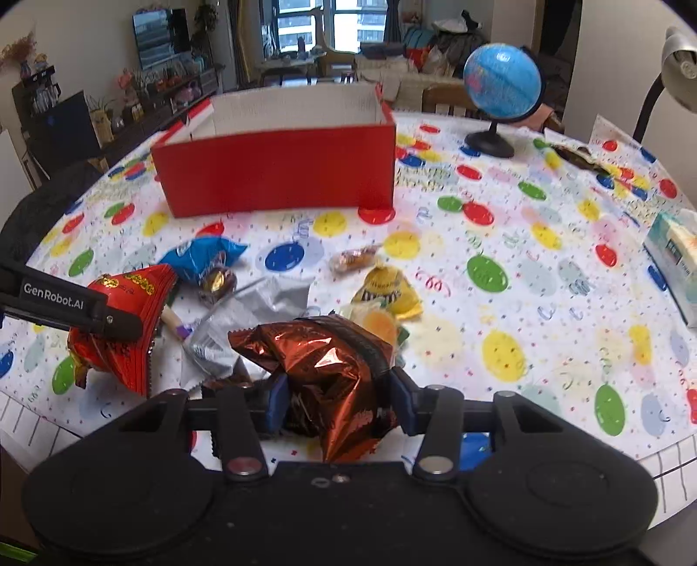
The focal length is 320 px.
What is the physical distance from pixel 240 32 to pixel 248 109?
4.79 m

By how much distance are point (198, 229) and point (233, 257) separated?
0.10 meters

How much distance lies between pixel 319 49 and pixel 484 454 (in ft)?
15.31

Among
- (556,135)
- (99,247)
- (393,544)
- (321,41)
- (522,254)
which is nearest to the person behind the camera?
(393,544)

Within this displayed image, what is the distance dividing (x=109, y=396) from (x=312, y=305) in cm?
20.6

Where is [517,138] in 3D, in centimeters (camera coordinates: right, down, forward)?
(36.3, -32.8, 54.4)

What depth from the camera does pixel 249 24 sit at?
11.050 ft

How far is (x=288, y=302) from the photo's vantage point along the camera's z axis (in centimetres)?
25.4

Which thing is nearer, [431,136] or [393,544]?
[393,544]

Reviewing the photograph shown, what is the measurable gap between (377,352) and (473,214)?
307mm

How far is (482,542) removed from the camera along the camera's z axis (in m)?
0.04

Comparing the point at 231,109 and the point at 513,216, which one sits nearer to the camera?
the point at 513,216

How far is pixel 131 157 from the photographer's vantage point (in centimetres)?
57.5

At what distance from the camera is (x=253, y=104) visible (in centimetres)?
46.1

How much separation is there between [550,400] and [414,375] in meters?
0.12

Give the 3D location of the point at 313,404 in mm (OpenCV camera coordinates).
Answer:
(-12, 44, 129)

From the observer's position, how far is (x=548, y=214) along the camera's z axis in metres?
0.38

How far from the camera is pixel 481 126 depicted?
60.6 centimetres

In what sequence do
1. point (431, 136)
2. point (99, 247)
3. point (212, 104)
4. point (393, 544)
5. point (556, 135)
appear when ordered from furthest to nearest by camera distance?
point (556, 135) > point (431, 136) > point (212, 104) > point (99, 247) > point (393, 544)

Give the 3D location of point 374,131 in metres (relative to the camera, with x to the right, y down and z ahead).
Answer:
(0.033, -0.169, 0.302)

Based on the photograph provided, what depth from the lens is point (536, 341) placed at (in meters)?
0.25

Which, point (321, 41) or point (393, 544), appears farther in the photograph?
point (321, 41)

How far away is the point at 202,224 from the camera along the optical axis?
1.237ft
